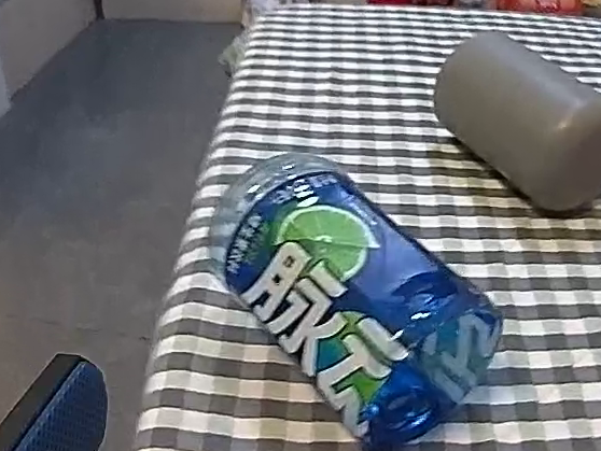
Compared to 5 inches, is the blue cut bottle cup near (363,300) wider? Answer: no
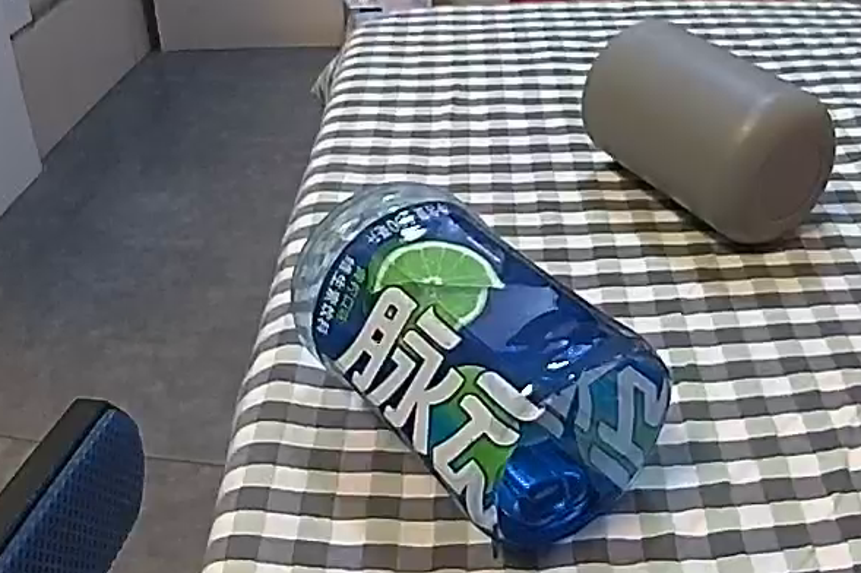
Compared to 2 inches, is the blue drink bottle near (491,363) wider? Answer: yes
